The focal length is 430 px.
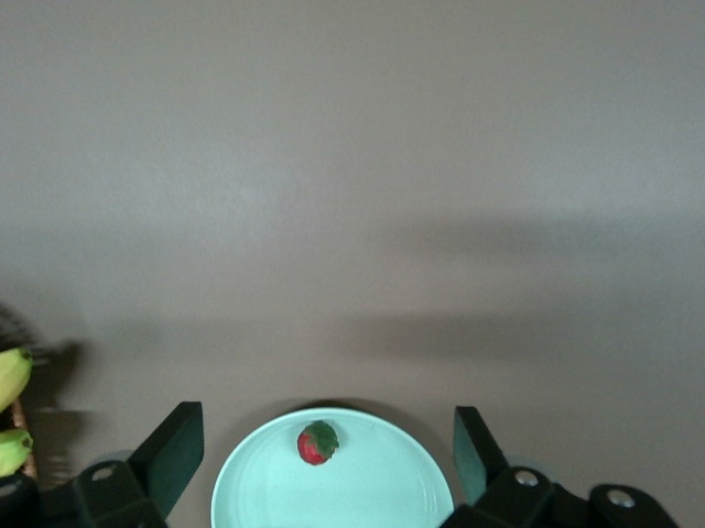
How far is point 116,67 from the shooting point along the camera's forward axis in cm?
32.9

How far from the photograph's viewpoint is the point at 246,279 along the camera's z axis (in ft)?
1.14

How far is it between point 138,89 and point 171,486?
31.2 cm

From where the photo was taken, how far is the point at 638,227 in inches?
12.99

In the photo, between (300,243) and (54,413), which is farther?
(54,413)

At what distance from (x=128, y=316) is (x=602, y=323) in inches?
15.33

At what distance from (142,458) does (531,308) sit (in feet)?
0.99

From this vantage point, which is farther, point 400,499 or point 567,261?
point 400,499

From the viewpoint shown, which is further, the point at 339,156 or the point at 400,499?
the point at 400,499

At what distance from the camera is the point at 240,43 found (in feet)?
1.06

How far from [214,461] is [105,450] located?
97mm

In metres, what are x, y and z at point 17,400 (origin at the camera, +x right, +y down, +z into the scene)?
(-0.269, 0.105, 0.336)

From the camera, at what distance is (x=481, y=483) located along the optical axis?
116mm

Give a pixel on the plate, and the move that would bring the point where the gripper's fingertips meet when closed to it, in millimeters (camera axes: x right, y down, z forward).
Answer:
(380, 488), offset (31, 126, 198)

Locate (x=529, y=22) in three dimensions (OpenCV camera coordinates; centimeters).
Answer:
(12.8, -18.2, 31.3)

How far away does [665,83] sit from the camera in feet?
1.03

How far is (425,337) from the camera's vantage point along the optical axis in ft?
1.14

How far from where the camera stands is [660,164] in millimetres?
323
